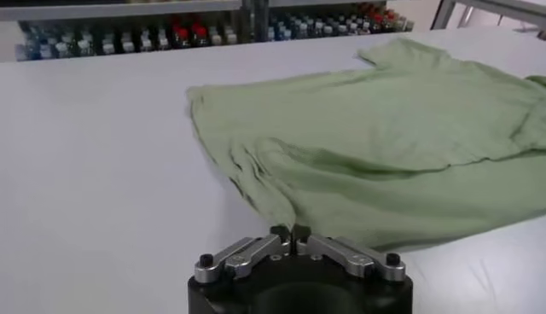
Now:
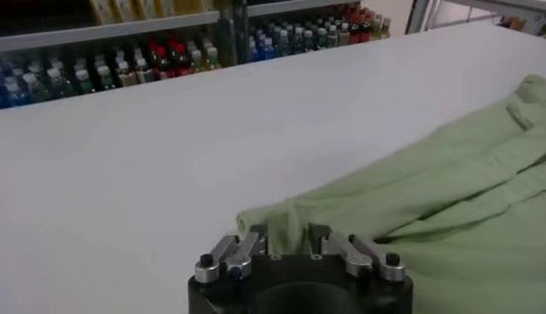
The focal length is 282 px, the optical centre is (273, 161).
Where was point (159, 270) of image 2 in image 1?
[134, 193]
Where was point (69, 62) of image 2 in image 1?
[99, 37]
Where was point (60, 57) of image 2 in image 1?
[90, 31]
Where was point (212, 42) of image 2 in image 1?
[234, 30]
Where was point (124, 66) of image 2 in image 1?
[148, 44]
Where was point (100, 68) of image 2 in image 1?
[125, 44]
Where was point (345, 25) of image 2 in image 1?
[366, 24]
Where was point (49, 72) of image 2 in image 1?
[80, 43]
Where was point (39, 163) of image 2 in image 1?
[52, 105]
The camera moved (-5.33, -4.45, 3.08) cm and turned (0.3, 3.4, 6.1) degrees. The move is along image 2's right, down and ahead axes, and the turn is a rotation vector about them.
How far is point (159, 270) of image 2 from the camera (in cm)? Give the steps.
Match in image 1: (134, 193)
Lens distortion: small
Corrected for the turn = (134, 193) rotated by (-0.3, -3.4, -6.1) degrees = (117, 212)
Shift in y = 212 − 270 = -58 px
Pixels from centre = 212 − 161 = 51 px
Depth = (focal length × move down − pixels from centre × move ahead) / shift = (282 × (-4.45) − 51 × 3.08) / (-58) = (-1254.9 − 157.08) / (-58) = -1411.98 / (-58) = 24.3 cm
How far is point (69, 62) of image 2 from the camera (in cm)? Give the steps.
Match in image 1: (99, 37)
Lens distortion: small
Corrected for the turn = (99, 37) rotated by (-0.3, -3.4, -6.1) degrees = (63, 55)
Shift in y = 55 − 62 = -7 px, too small to triangulate
Depth by eye ≈ 112.9 cm
